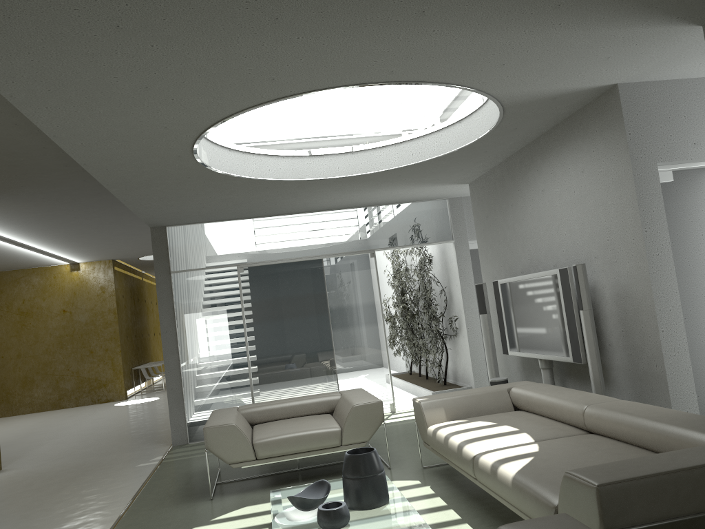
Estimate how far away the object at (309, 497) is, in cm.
364.3
